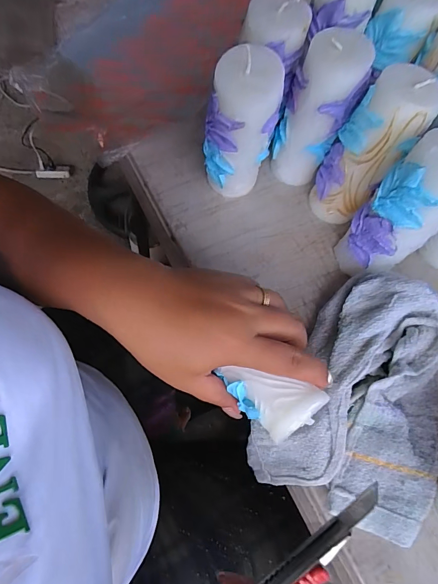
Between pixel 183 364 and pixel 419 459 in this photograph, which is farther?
pixel 419 459

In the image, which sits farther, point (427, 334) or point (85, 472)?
point (427, 334)

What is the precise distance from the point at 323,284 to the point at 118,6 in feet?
1.355

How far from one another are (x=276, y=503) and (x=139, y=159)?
0.401 meters

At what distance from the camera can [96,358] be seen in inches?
16.11

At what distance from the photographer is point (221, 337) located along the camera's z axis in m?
0.213

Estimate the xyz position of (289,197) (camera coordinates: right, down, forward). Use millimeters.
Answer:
(64, -85, 380)

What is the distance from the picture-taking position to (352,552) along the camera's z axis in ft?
0.792

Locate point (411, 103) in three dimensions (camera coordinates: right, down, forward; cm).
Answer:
(12.2, -11.7, 27.8)

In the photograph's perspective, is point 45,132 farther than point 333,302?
Yes

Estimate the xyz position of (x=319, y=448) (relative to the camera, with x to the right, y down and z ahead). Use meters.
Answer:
(0.072, 0.115, 0.258)

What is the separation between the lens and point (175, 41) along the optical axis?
448mm

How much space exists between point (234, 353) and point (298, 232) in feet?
0.583

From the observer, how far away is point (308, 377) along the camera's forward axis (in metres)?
0.231

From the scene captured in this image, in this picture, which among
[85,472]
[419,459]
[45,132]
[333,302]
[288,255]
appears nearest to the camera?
[85,472]

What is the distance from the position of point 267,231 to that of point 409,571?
28.7 centimetres

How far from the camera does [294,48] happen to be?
314mm

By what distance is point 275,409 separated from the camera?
228 millimetres

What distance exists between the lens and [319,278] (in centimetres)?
33.8

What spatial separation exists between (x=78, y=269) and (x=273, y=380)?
147 millimetres

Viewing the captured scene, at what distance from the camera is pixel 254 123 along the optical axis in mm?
282

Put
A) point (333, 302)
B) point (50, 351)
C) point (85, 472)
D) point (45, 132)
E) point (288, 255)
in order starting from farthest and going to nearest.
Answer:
point (45, 132) > point (288, 255) > point (333, 302) > point (50, 351) > point (85, 472)

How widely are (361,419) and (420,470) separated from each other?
5.1 cm
